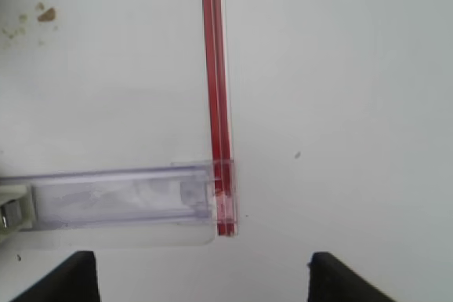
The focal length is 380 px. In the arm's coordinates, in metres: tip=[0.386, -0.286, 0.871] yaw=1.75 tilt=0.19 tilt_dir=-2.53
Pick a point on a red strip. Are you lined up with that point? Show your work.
Red strip: pixel (213, 21)
Where the gripper would land: (217, 194)
Gap right in the picture ≈ -0.004 m
Gap up in the picture ≈ 0.096 m
Picture right, in the arm's axes = (cos(yaw), sin(yaw)) = (cos(1.75), sin(1.75)) = (-0.178, 0.984)
Picture up, in the arm's axes = (-sin(yaw), cos(yaw)) = (-0.984, -0.178)
Move = gap right * picture right + gap up * picture up = -0.004 * (-0.178, 0.984) + 0.096 * (-0.984, -0.178) = (-0.094, -0.021) m
Target = tip + move = (0.386, -0.286) + (-0.094, -0.021) = (0.292, -0.307) m
Length of the move = sqrt((-0.094)^2 + (-0.021)^2) = 0.096 m
Lined up (within 0.02 m)? 0.096 >= 0.02, so no
